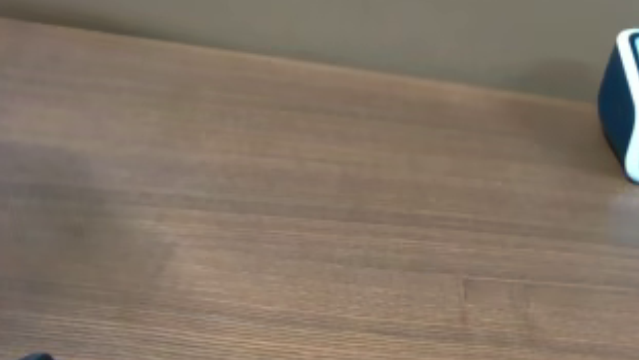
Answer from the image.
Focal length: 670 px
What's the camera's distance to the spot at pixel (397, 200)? 44cm
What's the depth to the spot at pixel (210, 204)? 42cm
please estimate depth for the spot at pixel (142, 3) 62cm
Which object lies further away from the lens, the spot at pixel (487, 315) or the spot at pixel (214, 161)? The spot at pixel (214, 161)
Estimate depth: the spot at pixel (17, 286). 35cm
